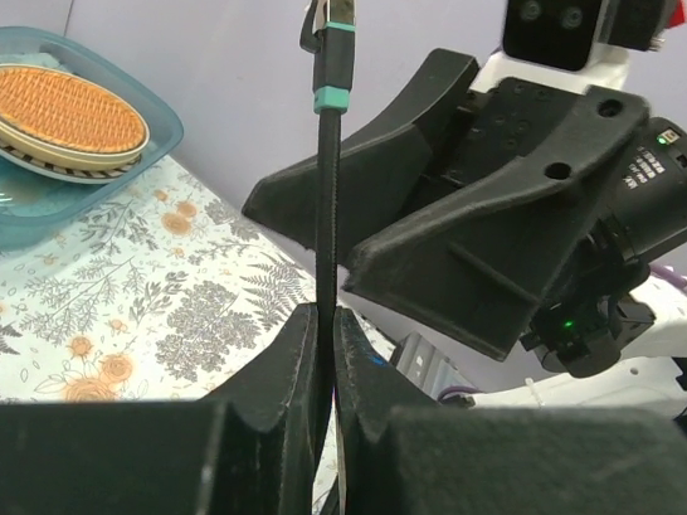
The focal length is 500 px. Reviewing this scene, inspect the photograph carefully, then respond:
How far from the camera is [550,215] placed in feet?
0.55

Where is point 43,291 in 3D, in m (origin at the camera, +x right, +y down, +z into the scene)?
(-0.294, 0.033, 0.472)

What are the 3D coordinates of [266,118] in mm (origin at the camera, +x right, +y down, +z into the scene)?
(-114, -203, 721)

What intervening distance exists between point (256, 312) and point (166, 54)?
423 mm

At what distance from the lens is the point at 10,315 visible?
43.5 cm

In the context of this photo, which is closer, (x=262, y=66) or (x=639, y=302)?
(x=639, y=302)

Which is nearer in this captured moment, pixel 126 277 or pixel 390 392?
pixel 390 392

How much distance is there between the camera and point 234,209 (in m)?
0.80

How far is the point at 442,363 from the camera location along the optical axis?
30.75 inches

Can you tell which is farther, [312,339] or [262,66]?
[262,66]

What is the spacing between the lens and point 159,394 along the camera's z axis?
1.534 feet

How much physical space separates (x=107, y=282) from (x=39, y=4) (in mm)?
484

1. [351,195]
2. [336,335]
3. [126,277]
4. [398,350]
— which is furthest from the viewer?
[398,350]

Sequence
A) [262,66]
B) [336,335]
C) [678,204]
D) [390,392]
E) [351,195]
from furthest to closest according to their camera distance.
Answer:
[262,66], [678,204], [351,195], [336,335], [390,392]

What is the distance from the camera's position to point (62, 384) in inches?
16.58

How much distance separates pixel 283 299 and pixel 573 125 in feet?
1.77

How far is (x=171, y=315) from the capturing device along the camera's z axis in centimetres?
54.2

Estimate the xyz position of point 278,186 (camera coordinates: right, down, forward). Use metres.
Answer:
(-0.020, -0.022, 0.154)

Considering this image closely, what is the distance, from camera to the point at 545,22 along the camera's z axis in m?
0.20

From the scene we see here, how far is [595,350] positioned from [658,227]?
0.271 feet

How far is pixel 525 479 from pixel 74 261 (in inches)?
22.41

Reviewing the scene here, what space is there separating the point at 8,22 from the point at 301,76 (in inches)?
16.99

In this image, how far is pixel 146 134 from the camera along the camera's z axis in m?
0.64
